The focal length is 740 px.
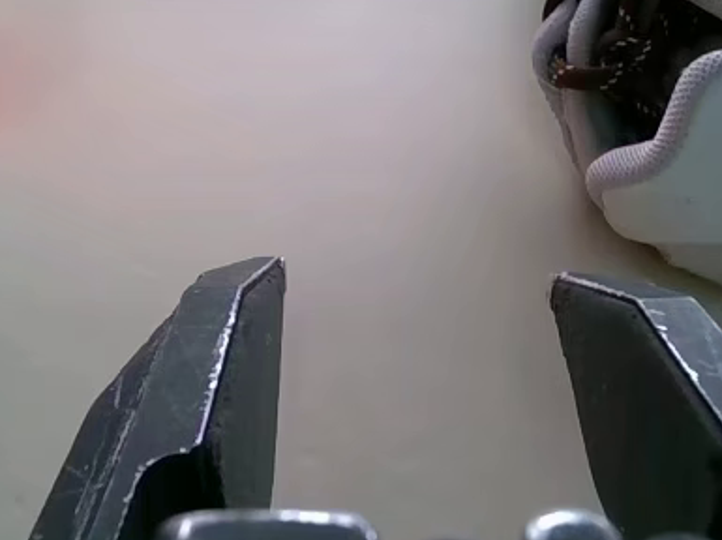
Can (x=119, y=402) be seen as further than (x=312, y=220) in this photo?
No

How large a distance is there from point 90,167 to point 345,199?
5.5 cm

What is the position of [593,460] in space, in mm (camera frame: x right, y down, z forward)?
(31, 26, 100)

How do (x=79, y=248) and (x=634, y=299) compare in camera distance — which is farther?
(x=79, y=248)

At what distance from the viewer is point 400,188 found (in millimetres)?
175

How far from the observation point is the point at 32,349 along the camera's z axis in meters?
0.127

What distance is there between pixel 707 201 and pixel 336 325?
81 millimetres

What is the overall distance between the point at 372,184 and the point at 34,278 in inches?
2.99

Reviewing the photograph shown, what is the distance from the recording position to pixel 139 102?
0.565ft

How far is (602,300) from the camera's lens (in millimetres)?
91

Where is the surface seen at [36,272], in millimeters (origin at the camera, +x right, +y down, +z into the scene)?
(-60, 1, 137)

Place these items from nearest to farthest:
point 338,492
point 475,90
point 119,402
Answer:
point 119,402 → point 338,492 → point 475,90

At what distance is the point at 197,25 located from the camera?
0.196 meters

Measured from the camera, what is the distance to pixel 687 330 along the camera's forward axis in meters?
0.077

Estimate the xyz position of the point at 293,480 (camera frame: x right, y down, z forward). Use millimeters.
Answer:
(-11, 35, 124)

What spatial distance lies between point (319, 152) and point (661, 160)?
2.99 inches

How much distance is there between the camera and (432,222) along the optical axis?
0.170 m

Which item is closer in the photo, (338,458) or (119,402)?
(119,402)

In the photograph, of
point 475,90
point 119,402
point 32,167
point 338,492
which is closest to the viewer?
point 119,402

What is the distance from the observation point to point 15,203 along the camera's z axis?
14.7 cm

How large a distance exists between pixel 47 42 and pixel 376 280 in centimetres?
10.0

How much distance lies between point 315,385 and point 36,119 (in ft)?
0.285

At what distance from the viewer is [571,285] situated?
0.105 m
